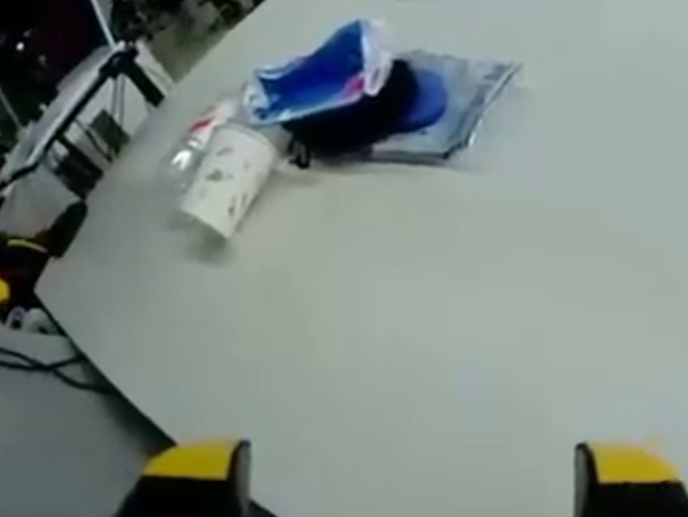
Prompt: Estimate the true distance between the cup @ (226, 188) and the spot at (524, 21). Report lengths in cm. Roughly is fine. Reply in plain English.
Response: The segment joining the cup @ (226, 188) and the spot at (524, 21) has a length of 33cm.

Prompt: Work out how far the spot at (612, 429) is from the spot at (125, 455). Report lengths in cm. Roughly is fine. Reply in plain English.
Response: The straight-line distance between the spot at (612, 429) and the spot at (125, 455) is 35cm.

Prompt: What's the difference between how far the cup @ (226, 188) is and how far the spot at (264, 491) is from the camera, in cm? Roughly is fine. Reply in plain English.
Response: Along the optical axis, the cup @ (226, 188) is offset behind the spot at (264, 491) by 11cm.

